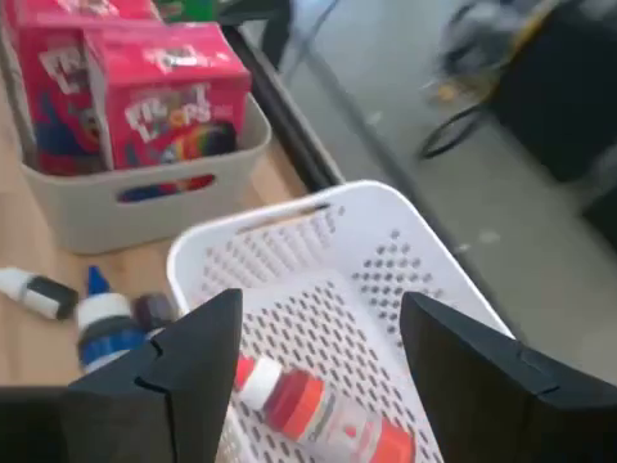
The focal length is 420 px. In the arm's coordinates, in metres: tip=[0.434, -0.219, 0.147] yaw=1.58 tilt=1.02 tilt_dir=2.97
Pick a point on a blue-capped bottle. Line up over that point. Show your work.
Blue-capped bottle: at (104, 320)
Where the gripper would land: (230, 429)
Gap right in the picture: about -0.075 m
Gap up in the picture: about 0.042 m
Picture right, in the arm's axes = (cos(yaw), sin(yaw)) = (cos(1.58), sin(1.58)) = (-0.009, 1.000)
Picture up, in the arm's axes = (-sin(yaw), cos(yaw)) = (-1.000, -0.009)
Move = gap right * picture right + gap up * picture up = -0.075 * (-0.009, 1.000) + 0.042 * (-1.000, -0.009) = (-0.041, -0.075) m
Goal = tip + move = (0.434, -0.219) + (-0.041, -0.075) = (0.393, -0.294) m
Distance to move = sqrt((-0.041)^2 + (-0.075)^2) = 0.085 m
Lined up to begin with (within 0.02 m)? 0.085 >= 0.02, so no
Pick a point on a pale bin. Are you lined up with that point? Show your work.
Pale bin: at (147, 193)
Where the gripper would land: (230, 429)
Gap right in the picture: about -0.067 m
Gap up in the picture: about 0.107 m
Picture right, in the arm's axes = (cos(yaw), sin(yaw)) = (cos(1.58), sin(1.58)) = (-0.009, 1.000)
Picture up, in the arm's axes = (-sin(yaw), cos(yaw)) = (-1.000, -0.009)
Move = gap right * picture right + gap up * picture up = -0.067 * (-0.009, 1.000) + 0.107 * (-1.000, -0.009) = (-0.106, -0.068) m
Goal = tip + move = (0.434, -0.219) + (-0.106, -0.068) = (0.328, -0.287) m
Distance to move = sqrt((-0.106)^2 + (-0.068)^2) = 0.126 m
Lined up (within 0.02 m)? 0.126 >= 0.02, so no
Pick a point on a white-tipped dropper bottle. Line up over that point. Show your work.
White-tipped dropper bottle: at (35, 290)
Where the gripper would land: (230, 429)
Gap right in the picture: about -0.117 m
Gap up in the picture: about 0.060 m
Picture right, in the arm's axes = (cos(yaw), sin(yaw)) = (cos(1.58), sin(1.58)) = (-0.009, 1.000)
Picture up, in the arm's axes = (-sin(yaw), cos(yaw)) = (-1.000, -0.009)
Move = gap right * picture right + gap up * picture up = -0.117 * (-0.009, 1.000) + 0.060 * (-1.000, -0.009) = (-0.059, -0.118) m
Goal = tip + move = (0.434, -0.219) + (-0.059, -0.118) = (0.375, -0.337) m
Distance to move = sqrt((-0.059)^2 + (-0.118)^2) = 0.132 m
Lined up to begin with (within 0.02 m)? 0.132 >= 0.02, so no
